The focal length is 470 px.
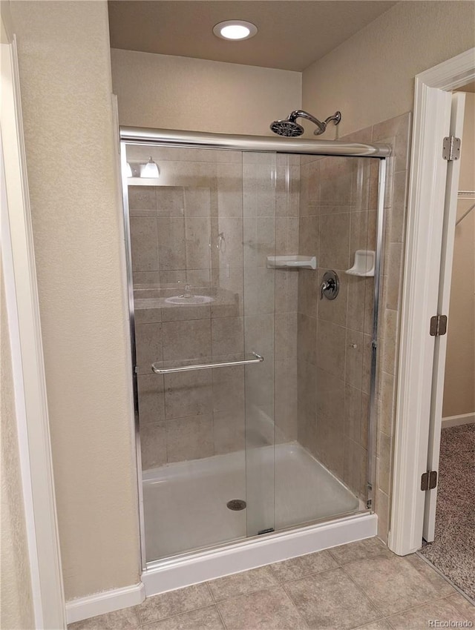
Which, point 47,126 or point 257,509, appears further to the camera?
point 257,509

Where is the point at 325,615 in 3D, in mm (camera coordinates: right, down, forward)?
(338, 1158, 1803)

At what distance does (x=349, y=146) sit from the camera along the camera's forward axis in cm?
197

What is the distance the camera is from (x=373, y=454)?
2.25 metres

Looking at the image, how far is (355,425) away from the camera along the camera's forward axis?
7.57ft

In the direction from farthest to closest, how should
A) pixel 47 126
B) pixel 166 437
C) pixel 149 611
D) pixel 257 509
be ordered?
pixel 166 437
pixel 257 509
pixel 149 611
pixel 47 126

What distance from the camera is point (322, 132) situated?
7.97 feet

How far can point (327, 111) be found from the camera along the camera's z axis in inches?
99.3

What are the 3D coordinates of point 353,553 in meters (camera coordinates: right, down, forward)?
(0.53, 1.10, 2.16)

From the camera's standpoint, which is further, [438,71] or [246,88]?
[246,88]

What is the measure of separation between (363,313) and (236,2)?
1.43m

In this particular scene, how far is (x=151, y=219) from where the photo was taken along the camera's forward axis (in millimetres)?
2062

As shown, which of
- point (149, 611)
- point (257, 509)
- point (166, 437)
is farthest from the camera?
point (166, 437)

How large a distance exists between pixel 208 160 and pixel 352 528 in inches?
71.7

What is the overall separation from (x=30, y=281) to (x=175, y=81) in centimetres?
162

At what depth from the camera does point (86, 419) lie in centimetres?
170

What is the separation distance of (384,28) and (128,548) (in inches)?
94.5

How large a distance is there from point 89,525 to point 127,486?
20 centimetres

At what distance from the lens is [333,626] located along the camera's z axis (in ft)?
5.74

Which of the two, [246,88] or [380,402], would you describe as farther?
[246,88]

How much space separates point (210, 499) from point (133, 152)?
1708 millimetres

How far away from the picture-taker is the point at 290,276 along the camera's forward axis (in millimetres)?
2203

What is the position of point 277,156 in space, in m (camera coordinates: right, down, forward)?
(0.17, -0.67, 1.99)
